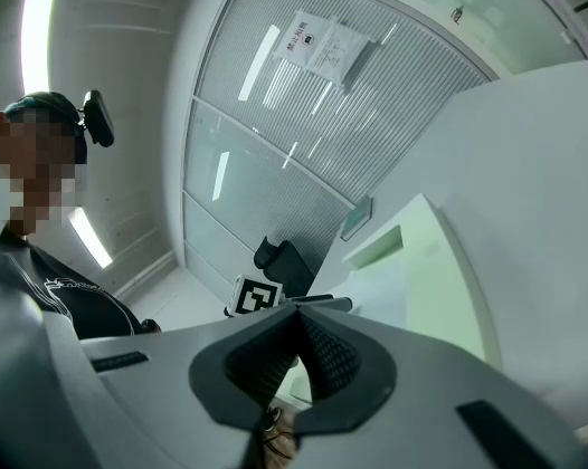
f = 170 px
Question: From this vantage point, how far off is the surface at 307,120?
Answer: Roughly 35.7 inches.

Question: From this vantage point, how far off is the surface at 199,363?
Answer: Roughly 2.1 inches.

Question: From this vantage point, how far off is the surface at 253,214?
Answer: Roughly 61.5 inches.

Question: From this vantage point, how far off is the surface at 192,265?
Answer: Roughly 122.4 inches.

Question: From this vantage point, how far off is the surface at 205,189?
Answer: Roughly 66.9 inches.

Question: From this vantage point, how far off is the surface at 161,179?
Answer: Roughly 80.5 inches.

